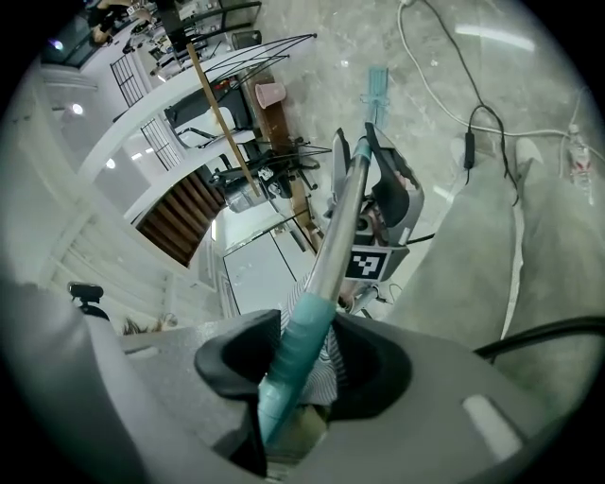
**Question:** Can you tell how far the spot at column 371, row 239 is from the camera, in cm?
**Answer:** About 15.3 centimetres

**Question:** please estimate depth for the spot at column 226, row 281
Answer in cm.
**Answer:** About 325.2 centimetres

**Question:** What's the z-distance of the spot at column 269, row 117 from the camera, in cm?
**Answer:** About 130.7 centimetres

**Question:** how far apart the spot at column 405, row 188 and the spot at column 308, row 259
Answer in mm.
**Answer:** About 3370 millimetres

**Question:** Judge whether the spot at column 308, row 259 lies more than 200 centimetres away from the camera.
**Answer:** Yes

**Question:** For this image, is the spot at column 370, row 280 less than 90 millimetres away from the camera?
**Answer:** No

